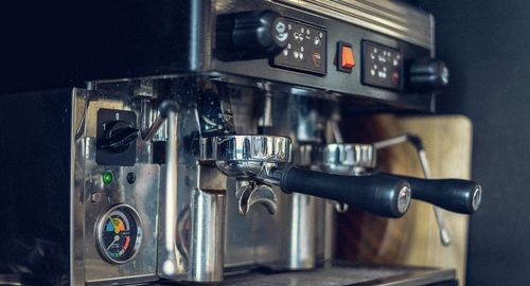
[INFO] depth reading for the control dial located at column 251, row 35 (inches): 38.8
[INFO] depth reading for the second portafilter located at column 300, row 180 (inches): 41.3
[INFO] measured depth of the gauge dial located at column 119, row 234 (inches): 42.2
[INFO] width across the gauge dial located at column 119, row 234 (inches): 2.0
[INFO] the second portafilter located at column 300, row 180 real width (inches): 2.3
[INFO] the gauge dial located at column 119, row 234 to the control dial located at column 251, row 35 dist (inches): 8.5
